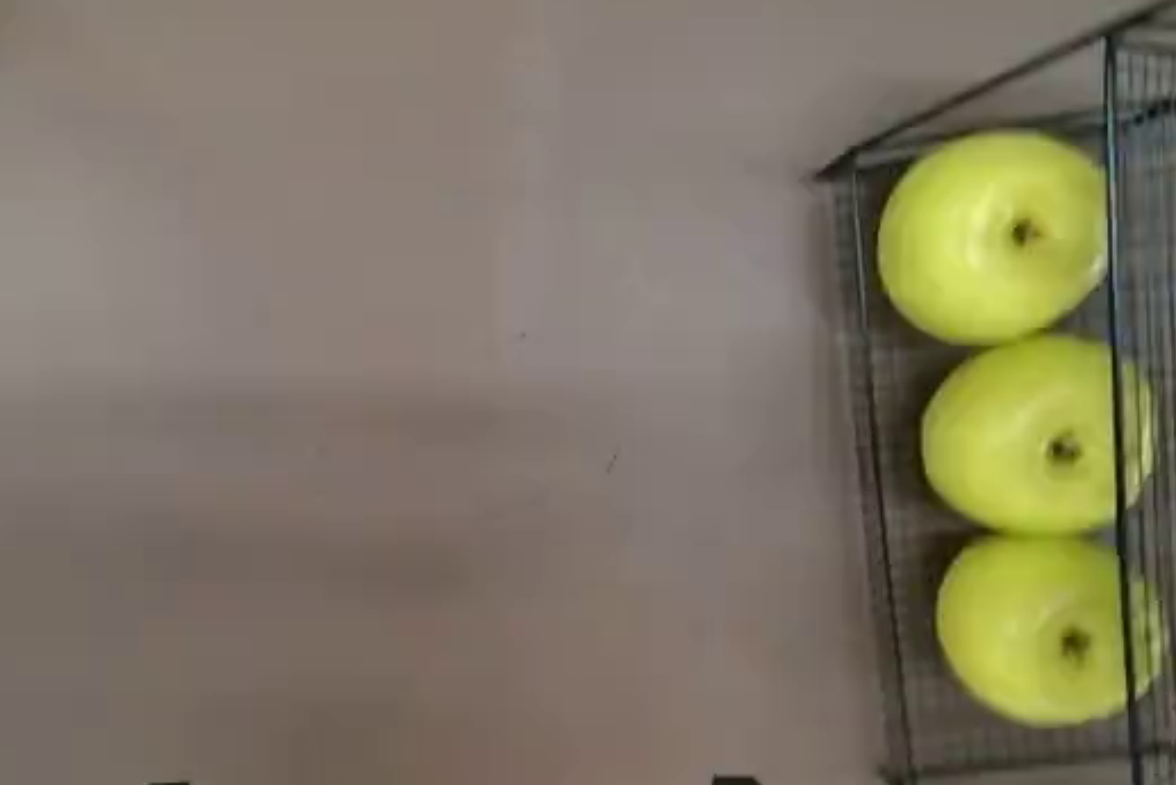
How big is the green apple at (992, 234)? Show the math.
Physical span: about 10.5 cm
Edge pixels: (992, 133), (992, 342)
Apparent span = 342 - 133 = 209 px
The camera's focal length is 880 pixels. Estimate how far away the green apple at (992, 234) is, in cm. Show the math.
Distance from the camera = focal length * physical span / apparent span = 880 * 10.5 / 209 = 44.2 cm
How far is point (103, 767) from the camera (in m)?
0.637
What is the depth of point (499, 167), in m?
0.553
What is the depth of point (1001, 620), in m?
0.476
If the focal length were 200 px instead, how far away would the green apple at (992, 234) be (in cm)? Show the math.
Distance from the camera = focal length * physical span / apparent span = 200 * 10.5 / 209 = 10.0 cm
